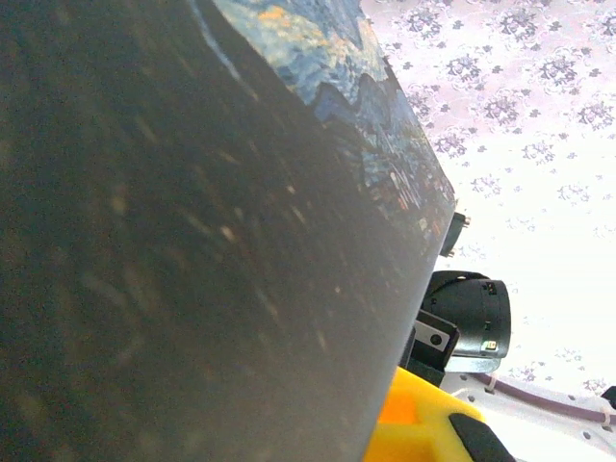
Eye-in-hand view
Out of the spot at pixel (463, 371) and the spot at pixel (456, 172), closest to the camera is the spot at pixel (463, 371).
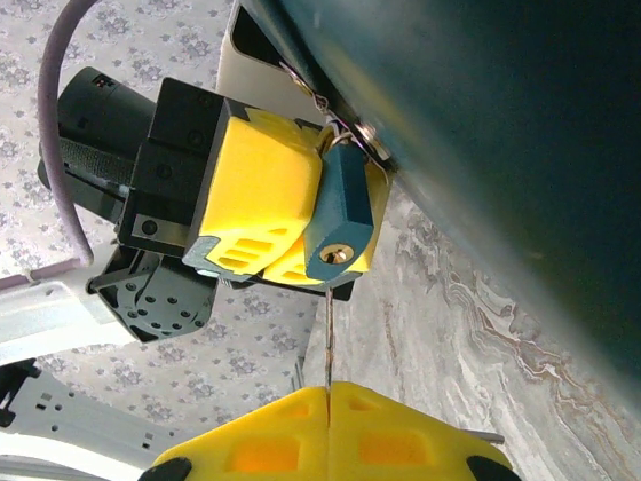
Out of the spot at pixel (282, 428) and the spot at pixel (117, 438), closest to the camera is the spot at pixel (282, 428).
